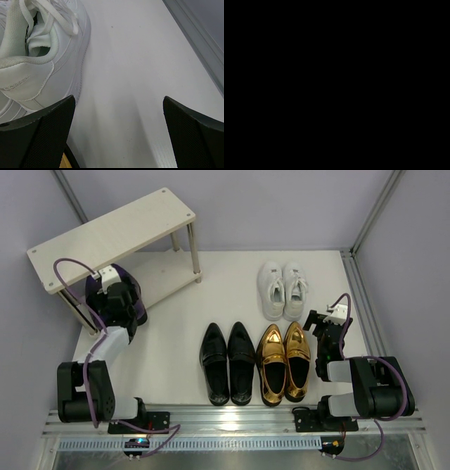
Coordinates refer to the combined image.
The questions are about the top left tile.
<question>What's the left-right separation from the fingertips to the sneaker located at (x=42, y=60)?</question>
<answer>Left 7.7 cm</answer>
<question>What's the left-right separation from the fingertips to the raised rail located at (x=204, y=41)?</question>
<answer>Right 18.1 cm</answer>
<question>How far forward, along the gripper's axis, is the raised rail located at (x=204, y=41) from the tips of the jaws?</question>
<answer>19.1 cm</answer>
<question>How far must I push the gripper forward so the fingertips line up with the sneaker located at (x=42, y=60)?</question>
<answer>2.9 cm</answer>
